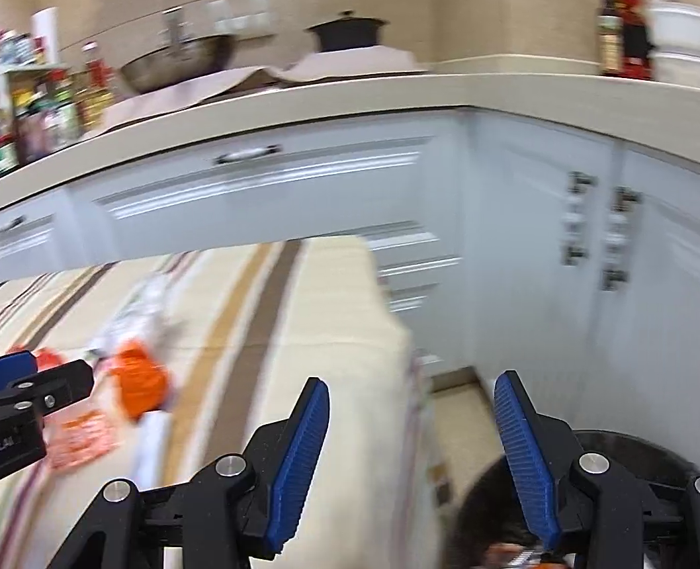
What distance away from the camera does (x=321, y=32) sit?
2.732ft

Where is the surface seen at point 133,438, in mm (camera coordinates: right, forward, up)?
(-142, 221, -96)

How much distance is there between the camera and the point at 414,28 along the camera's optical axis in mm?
1078

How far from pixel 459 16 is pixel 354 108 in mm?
532

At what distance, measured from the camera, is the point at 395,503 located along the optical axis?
195mm

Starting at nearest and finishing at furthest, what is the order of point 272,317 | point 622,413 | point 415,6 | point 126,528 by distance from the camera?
1. point 126,528
2. point 272,317
3. point 622,413
4. point 415,6

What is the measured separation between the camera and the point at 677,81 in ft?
1.68

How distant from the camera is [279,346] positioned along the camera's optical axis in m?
0.29

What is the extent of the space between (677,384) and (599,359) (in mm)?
141

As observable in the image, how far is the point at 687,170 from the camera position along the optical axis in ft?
0.82

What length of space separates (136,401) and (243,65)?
3.725 feet

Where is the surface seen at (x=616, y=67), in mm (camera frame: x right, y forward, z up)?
(532, 617, 460)

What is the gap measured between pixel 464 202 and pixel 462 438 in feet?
1.77

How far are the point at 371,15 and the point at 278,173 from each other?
0.73 metres

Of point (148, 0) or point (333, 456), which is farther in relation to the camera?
point (148, 0)

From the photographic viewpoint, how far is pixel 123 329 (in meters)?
0.28

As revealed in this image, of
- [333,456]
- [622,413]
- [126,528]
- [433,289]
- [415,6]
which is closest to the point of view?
[126,528]

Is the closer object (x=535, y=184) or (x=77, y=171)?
(x=535, y=184)

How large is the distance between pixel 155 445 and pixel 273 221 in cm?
57.6

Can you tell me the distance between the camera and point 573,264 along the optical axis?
447mm

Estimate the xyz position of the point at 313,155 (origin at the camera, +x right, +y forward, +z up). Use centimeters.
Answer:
(-7.0, 70.1, 23.0)

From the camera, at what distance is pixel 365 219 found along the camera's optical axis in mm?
769

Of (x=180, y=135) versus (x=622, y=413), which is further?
(x=180, y=135)
